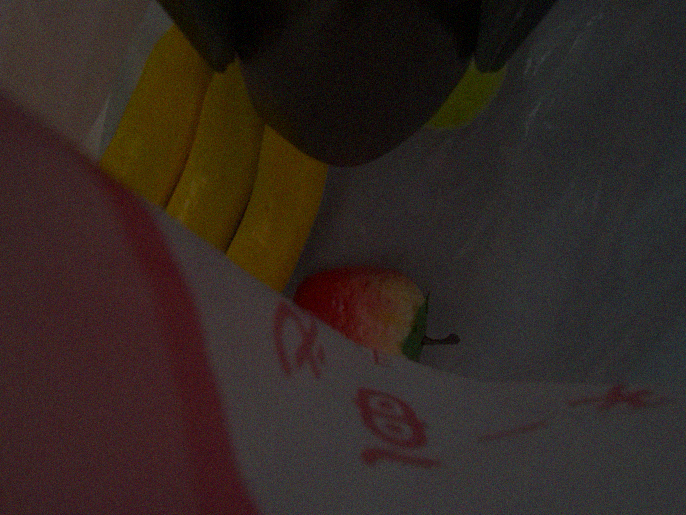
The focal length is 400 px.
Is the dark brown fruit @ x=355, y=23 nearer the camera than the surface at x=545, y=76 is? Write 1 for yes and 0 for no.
1
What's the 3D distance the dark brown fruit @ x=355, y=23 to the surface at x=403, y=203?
~5.8 inches
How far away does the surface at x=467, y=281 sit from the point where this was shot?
~9.1 inches
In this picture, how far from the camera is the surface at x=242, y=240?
~7.4 inches
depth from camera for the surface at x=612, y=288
~8.9 inches
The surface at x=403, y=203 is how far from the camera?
~8.8 inches
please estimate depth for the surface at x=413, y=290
~8.1 inches
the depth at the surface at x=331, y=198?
~8.8 inches
